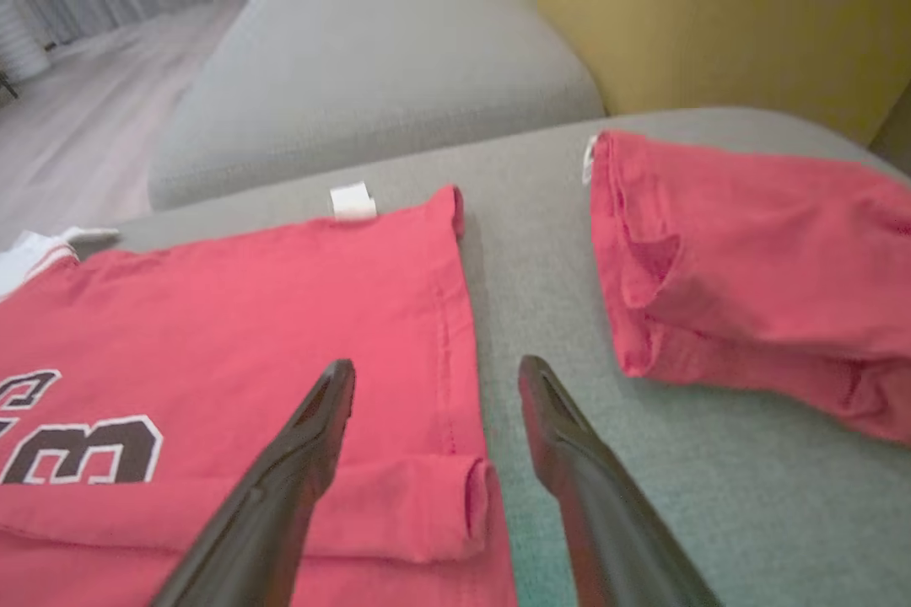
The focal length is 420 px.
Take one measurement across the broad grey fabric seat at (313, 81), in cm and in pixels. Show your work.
Physical span ≈ 48.9 cm
Opposite edges: (175, 111), (552, 31)
Span in the image = √((552 − 175)² + (111 − 31)²) = 385 px
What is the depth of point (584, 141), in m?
0.30
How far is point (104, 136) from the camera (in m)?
1.49
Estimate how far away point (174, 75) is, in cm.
180.4
